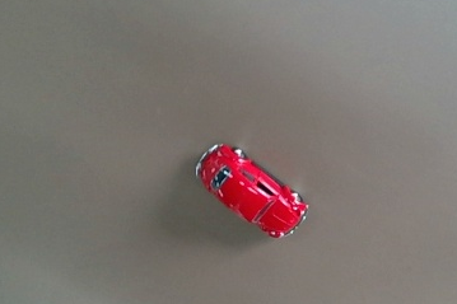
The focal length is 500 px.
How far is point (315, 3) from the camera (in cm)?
41.5
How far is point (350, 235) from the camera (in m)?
0.488
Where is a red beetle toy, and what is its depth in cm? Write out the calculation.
Position in the image: (243, 186)
Opposite edges: (203, 154), (296, 227)
Size in pixels = √((296 - 203)² + (227 - 154)²) = 118 px
Physical size ≈ 11.0 cm
Distance = focal length · physical size / size in pixels = 500 · 11.0 / 118 = 46.6 cm
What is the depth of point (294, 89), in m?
0.442
